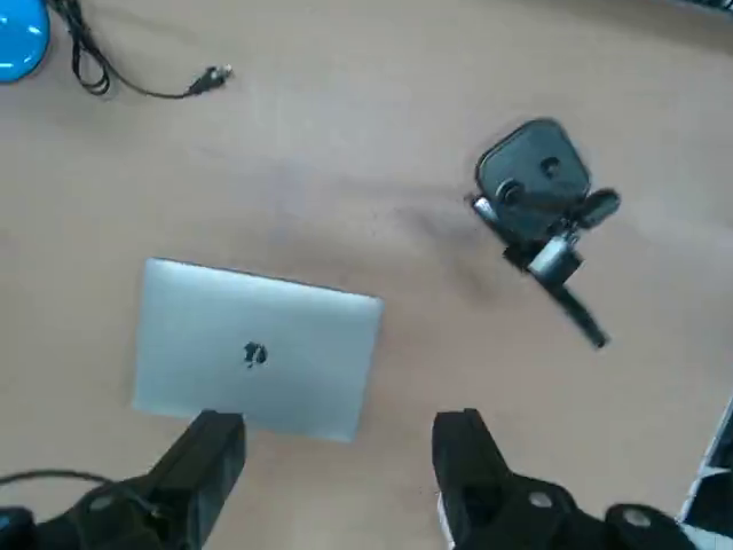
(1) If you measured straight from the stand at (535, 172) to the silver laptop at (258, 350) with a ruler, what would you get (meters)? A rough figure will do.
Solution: I'd say 0.42 m.
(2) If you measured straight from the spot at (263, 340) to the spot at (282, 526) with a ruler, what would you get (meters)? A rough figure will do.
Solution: I'd say 0.29 m.
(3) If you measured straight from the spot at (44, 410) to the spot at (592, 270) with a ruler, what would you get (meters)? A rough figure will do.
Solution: I'd say 0.77 m.
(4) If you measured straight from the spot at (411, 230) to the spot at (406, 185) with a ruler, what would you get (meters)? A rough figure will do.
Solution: I'd say 0.06 m.
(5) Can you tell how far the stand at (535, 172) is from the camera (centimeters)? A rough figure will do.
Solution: It's roughly 55 cm from the lens.
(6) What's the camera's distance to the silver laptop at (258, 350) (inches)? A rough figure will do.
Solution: Somewhere near 23 in.
